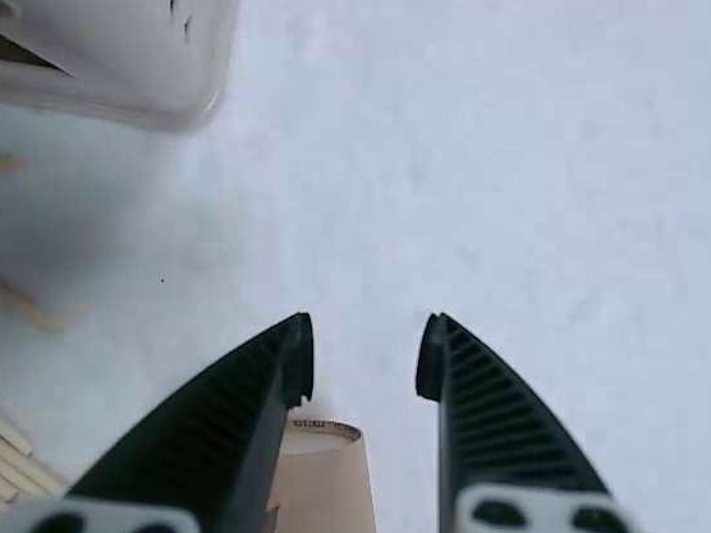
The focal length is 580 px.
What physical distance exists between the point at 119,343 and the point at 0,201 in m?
0.067

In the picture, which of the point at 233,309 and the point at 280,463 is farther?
the point at 233,309

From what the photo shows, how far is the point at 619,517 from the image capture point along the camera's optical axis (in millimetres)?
79

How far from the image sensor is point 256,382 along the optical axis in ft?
0.364

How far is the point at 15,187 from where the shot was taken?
0.206 meters

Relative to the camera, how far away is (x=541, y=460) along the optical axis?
3.57 inches

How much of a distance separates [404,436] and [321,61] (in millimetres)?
142

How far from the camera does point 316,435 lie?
0.202m

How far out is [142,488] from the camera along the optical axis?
0.082 meters

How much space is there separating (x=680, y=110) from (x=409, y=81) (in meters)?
0.100

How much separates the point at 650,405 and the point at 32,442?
23.1cm

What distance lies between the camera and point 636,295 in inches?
8.73

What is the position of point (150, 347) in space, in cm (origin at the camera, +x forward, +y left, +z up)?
(21.3, 7.6, -3.0)

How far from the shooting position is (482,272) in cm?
21.8

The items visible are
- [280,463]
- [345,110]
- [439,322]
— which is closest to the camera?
[439,322]

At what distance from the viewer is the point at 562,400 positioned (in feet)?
0.736

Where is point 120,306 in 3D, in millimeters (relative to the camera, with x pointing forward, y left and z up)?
(211, 86, -15)

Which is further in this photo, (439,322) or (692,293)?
(692,293)

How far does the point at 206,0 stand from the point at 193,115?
39 mm

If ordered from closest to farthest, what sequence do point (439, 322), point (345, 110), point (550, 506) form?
point (550, 506), point (439, 322), point (345, 110)

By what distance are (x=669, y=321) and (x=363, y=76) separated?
14.6cm

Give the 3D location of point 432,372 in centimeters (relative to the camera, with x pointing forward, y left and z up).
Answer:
(12.6, -1.7, -2.3)

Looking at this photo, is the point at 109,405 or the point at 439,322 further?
the point at 109,405
